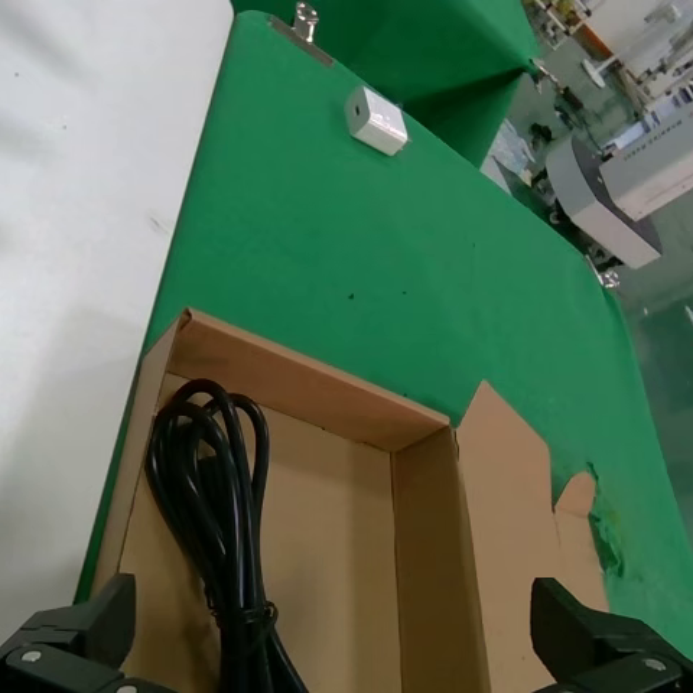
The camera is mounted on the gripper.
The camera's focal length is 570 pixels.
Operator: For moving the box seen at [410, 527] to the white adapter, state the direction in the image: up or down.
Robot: up
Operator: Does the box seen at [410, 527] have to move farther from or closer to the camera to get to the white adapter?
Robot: farther
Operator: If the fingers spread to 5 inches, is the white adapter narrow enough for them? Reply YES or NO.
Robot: YES
